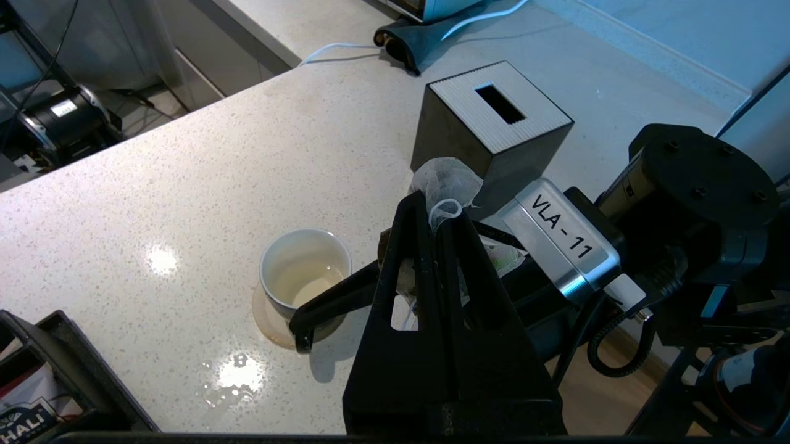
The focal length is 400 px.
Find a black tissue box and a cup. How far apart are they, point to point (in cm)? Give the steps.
Black tissue box: pixel (495, 125), depth ≈ 45.3 cm
Cup: pixel (305, 259), depth ≈ 43.4 cm
Gap across the image ≈ 25.8 cm
Depth gap = 45.3 − 43.4 = 1.9 cm
Total distance = √(gap across the image² + depth gap²) = √(25.8² + 1.9²) = 25.9 cm
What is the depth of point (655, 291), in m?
0.190
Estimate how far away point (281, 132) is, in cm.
61.7
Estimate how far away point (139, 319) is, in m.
0.441
